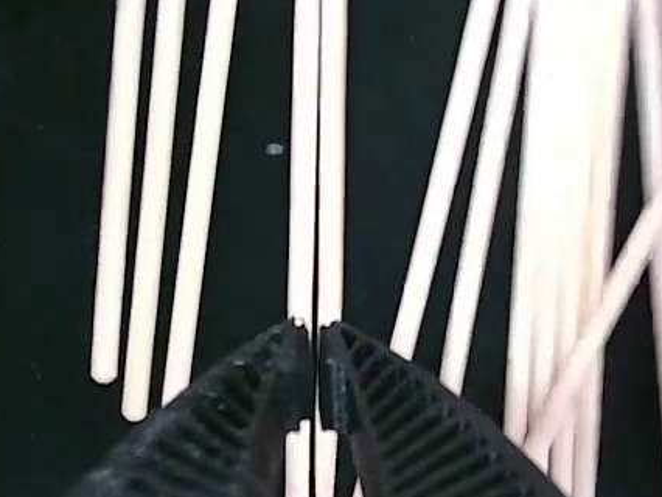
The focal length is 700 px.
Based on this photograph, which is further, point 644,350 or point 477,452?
point 644,350

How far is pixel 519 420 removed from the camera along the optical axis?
174 mm

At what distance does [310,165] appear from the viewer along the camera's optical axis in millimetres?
167

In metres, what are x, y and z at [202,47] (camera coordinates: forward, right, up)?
(0.164, -0.029, 0.046)

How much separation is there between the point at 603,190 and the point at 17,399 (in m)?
0.149

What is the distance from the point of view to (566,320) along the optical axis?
173 millimetres

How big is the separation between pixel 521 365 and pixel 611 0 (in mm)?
92

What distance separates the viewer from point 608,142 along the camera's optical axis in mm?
170

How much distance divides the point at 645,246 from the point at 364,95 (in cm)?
7.9

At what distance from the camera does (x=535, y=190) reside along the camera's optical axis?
172 mm

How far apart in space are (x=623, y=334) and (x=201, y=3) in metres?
0.130

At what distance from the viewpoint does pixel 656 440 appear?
17.8cm

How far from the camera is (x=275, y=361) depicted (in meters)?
0.119

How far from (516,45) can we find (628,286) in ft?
0.214

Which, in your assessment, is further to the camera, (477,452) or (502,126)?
(502,126)

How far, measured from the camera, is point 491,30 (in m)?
0.168

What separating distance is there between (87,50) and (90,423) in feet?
0.285

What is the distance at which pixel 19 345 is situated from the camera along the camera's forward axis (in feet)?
0.556

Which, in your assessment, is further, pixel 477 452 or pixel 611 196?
pixel 611 196

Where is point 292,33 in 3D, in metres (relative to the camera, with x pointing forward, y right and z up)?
(0.165, -0.009, 0.050)

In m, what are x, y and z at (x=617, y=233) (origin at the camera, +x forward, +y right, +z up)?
(0.173, 0.072, 0.004)
